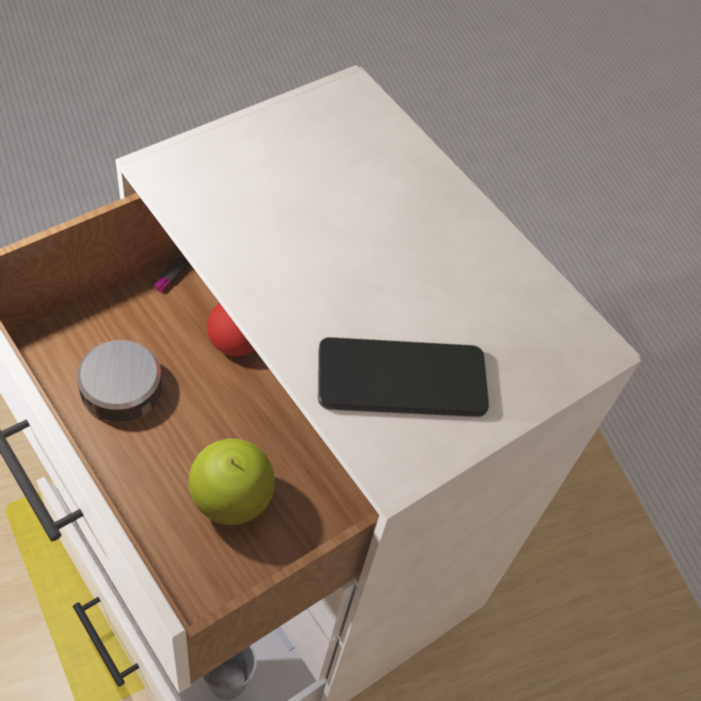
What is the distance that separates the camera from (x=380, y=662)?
4.368ft

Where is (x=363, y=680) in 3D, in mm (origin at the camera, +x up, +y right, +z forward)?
(-449, 18, 1356)

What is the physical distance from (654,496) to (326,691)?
1335mm

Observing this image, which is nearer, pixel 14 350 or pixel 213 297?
pixel 14 350

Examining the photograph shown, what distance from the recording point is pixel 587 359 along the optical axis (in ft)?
3.077

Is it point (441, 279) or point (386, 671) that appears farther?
point (386, 671)

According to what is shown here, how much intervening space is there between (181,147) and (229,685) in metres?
0.766

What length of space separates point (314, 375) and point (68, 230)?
316mm

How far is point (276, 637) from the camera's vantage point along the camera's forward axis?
4.718 ft

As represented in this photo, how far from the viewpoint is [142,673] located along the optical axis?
1319 mm

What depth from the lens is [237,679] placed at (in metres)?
1.395

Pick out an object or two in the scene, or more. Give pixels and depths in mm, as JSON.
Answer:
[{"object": "phone", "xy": [402, 377], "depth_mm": 894}]

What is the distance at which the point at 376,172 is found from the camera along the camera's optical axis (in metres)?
1.043

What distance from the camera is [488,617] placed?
1.502 m

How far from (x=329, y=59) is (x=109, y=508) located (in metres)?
2.526

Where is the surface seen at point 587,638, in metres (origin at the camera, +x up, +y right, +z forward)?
(-0.434, 0.357, 1.500)

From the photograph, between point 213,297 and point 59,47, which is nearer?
point 213,297

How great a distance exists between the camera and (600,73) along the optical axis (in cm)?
321.5
